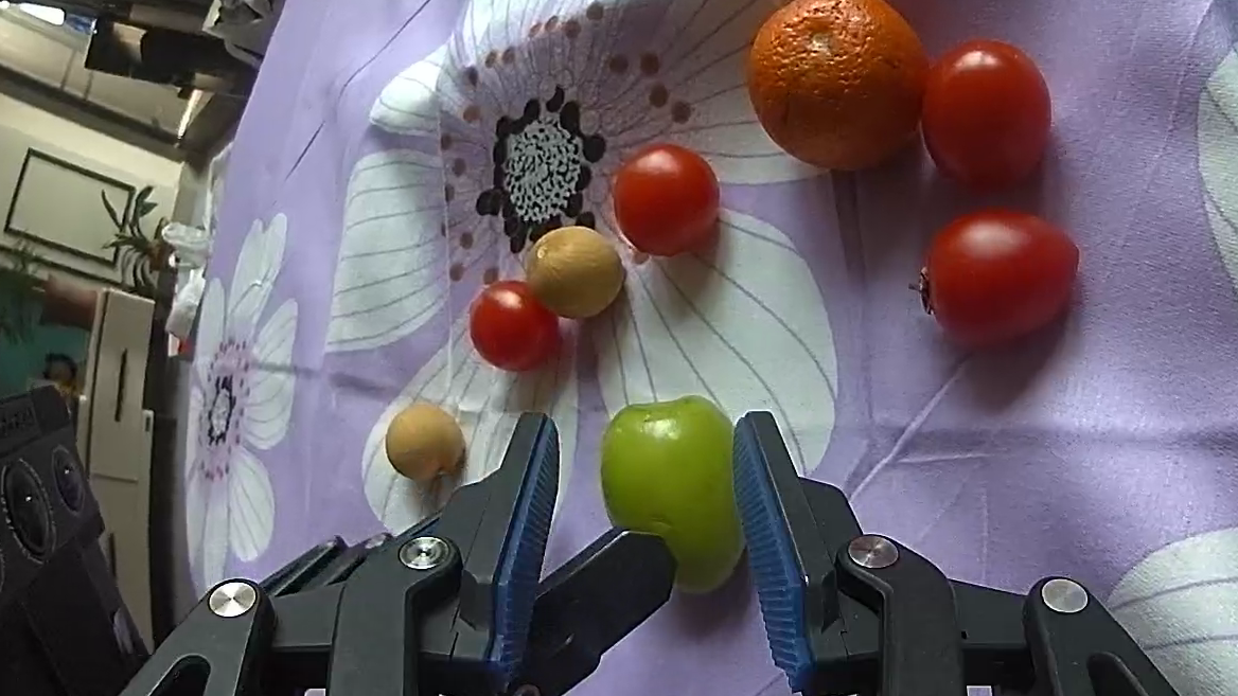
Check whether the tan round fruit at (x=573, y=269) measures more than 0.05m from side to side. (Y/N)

N.

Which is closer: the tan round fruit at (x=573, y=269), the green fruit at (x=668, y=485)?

green fruit

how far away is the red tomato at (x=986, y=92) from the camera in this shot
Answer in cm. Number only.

11.3

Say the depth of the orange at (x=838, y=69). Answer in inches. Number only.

5.0

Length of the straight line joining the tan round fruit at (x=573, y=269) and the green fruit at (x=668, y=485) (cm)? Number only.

6.7

